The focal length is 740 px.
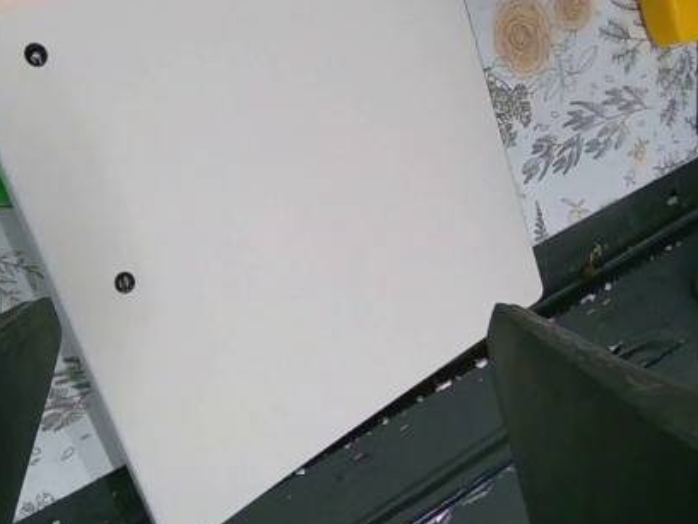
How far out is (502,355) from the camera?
0.144m

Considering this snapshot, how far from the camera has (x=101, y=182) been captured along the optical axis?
0.257 m

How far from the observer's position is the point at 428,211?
35.8 centimetres

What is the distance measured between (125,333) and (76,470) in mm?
63

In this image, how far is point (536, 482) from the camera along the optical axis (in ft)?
0.418

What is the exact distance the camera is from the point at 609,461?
100 mm

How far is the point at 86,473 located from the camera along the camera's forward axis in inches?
11.34

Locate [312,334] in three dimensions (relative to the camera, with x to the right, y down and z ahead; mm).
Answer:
(-17, 31, 321)

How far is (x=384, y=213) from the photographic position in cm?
34.1

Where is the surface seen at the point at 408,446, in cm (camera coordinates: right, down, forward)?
(2.8, 9.1, 37.3)

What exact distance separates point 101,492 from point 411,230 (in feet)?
0.590

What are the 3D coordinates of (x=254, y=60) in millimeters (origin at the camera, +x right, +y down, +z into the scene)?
(-39, -82, 292)

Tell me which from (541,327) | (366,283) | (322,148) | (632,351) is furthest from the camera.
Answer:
(632,351)

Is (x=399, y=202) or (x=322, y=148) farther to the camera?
(x=399, y=202)

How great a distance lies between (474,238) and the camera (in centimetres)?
37.7

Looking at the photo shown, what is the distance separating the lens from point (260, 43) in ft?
0.964

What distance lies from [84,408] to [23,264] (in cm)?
6.2

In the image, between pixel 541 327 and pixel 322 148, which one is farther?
pixel 322 148

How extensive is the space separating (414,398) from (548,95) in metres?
0.177

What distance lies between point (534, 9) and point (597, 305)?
17.0 centimetres

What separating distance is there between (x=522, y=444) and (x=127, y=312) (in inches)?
6.95

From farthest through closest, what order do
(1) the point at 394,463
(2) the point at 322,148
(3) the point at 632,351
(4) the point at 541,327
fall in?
(3) the point at 632,351
(1) the point at 394,463
(2) the point at 322,148
(4) the point at 541,327

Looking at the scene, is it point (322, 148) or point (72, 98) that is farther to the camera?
point (322, 148)
